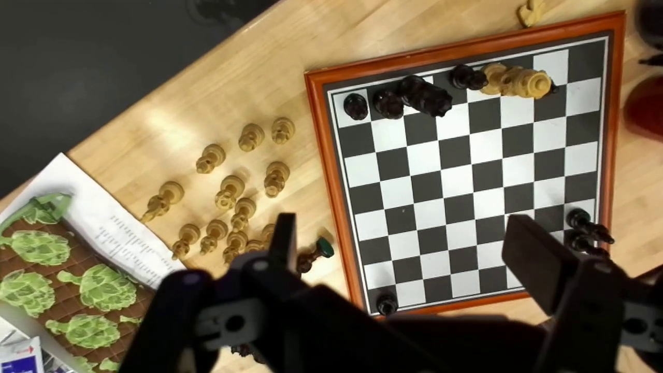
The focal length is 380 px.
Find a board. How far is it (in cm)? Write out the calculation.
Position in the image: (458, 182)
Endpoints: (330, 200), (614, 145)
Apparent size = √((614 - 330)² + (200 - 145)²) = 289 px
Physical size ≈ 36.8 cm
Distance = focal length × physical size / apparent size = 380 × 36.8 / 289 = 48.4 cm
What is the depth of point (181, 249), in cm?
47.6
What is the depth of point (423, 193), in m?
0.494
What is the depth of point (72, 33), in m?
1.365
